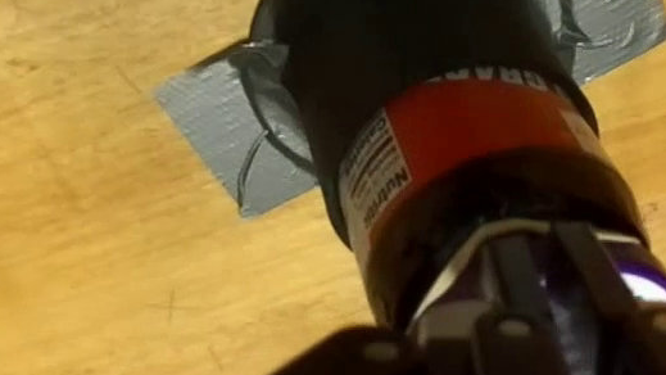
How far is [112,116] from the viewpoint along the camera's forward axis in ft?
1.02

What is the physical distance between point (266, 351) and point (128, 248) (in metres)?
0.09

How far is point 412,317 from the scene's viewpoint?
200mm

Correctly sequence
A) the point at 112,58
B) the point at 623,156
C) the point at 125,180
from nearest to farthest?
the point at 112,58 < the point at 125,180 < the point at 623,156

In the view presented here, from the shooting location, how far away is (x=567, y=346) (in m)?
0.15

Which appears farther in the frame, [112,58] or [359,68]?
[112,58]

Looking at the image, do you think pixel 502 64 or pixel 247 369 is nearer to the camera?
pixel 502 64

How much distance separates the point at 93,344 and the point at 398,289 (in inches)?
8.31

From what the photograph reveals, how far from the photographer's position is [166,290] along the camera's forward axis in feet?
1.21

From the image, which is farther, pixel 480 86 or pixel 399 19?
pixel 399 19

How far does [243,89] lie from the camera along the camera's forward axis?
310mm

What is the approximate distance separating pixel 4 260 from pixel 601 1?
229 millimetres

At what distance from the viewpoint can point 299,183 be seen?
34.2cm

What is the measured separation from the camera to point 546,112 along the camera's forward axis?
0.23 m

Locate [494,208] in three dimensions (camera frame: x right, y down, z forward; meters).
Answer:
(0.035, 0.005, 0.204)

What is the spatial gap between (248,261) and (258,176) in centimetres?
4.5

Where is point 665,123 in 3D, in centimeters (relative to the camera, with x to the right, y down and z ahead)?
(13.0, -2.5, 36.2)

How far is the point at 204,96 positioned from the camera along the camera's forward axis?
1.017ft

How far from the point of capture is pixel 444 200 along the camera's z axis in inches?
8.22

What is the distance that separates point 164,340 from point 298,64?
15.8 cm

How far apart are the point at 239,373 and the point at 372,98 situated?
20.6 centimetres

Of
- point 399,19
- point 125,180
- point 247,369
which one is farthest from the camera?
point 247,369

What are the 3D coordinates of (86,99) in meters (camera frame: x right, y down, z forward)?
(-0.079, -0.028, 0.304)
